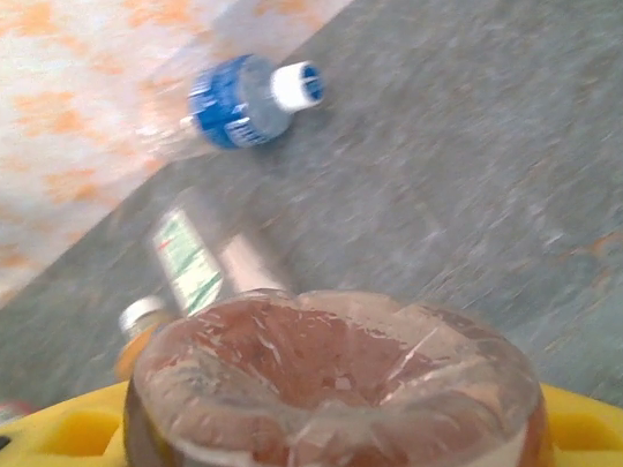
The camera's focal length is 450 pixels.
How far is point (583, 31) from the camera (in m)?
0.244
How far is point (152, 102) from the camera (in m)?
0.397
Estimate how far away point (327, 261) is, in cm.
29.2
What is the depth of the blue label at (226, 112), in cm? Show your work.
Real size ≈ 5.8 cm
Opposite edges: (216, 67), (235, 148)
Apparent size = √((235 - 216)² + (148 - 67)²) = 83 px
Depth = focal length · real size / apparent size = 450 · 5.8 / 83 = 31.4 cm
